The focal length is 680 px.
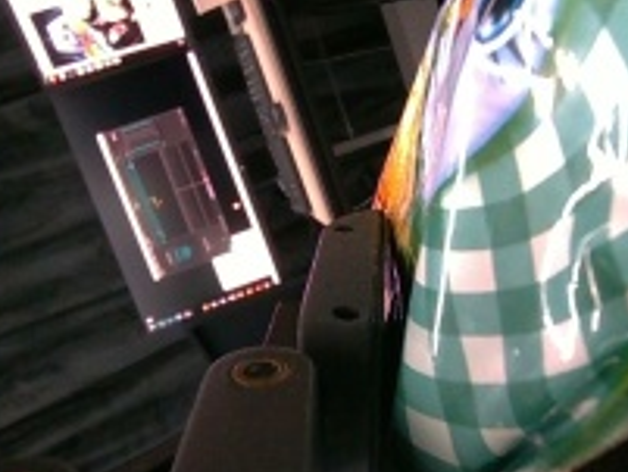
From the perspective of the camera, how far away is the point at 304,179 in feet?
4.57

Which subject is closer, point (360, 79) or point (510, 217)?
point (510, 217)

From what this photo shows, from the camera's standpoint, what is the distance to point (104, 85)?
61.69 inches

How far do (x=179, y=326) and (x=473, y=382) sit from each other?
5.319ft

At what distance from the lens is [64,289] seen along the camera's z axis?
195.6 centimetres

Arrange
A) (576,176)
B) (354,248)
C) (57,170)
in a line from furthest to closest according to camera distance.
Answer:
(57,170)
(354,248)
(576,176)

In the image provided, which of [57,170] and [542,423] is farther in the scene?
[57,170]

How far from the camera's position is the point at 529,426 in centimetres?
6.6

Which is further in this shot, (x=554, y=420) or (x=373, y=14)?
(x=373, y=14)

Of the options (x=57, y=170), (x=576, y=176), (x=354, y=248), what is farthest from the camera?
(x=57, y=170)

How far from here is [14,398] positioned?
1.99 metres

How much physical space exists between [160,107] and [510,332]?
1.58 metres

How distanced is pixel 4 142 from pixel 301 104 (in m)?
1.07

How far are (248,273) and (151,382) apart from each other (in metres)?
0.59

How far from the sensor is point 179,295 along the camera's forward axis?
64.34 inches

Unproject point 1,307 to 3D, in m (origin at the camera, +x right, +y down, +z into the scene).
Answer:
(-0.833, 0.198, 1.955)

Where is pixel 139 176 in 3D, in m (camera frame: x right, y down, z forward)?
(-0.384, -0.131, 1.600)

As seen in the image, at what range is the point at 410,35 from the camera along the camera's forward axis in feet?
4.90

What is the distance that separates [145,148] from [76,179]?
413 millimetres

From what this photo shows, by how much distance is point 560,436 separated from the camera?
2.49 inches

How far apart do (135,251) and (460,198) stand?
1607 mm

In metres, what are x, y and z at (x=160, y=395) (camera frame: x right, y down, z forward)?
(-0.432, 0.462, 2.010)

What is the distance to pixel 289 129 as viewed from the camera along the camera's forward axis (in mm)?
1326
